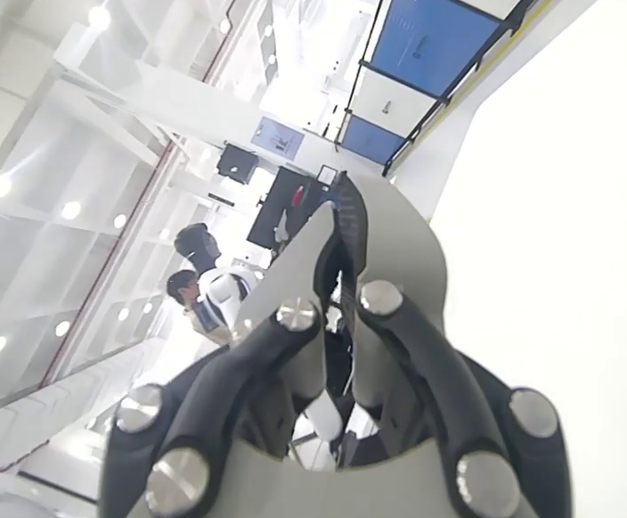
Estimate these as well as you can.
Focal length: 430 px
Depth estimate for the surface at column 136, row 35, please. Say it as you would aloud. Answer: five hundred forty-nine centimetres
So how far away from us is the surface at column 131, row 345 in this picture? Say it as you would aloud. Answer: seven hundred sixty-seven centimetres
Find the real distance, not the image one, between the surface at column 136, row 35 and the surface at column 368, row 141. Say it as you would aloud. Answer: three hundred sixty-one centimetres
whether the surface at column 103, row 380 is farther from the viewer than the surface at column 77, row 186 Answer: yes
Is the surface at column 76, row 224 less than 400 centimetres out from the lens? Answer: no
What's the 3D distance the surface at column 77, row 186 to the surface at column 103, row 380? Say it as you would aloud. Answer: three hundred thirty-nine centimetres
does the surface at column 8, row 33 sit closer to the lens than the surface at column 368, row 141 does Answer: yes
